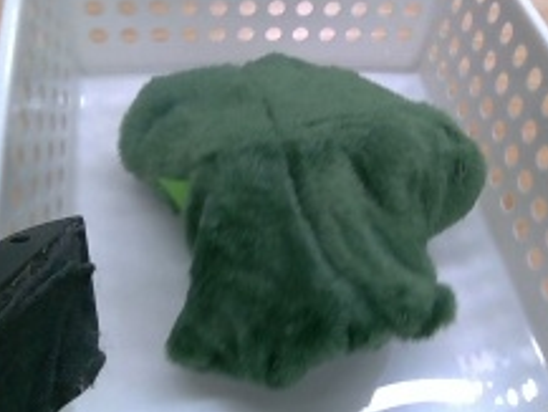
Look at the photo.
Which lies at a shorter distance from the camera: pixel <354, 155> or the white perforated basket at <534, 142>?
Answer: pixel <354, 155>
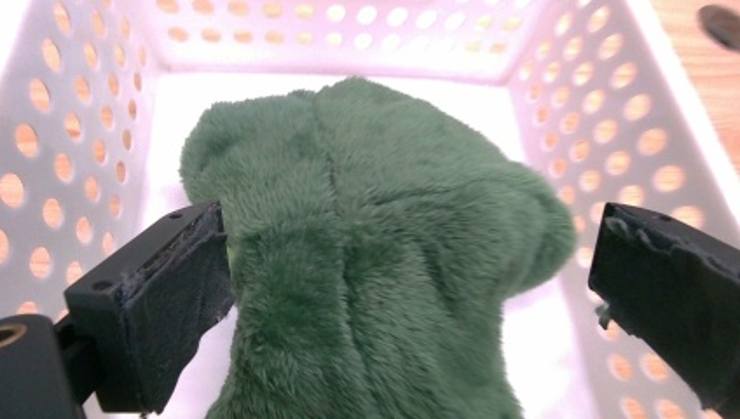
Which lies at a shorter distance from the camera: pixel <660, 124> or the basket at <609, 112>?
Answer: pixel <660, 124>
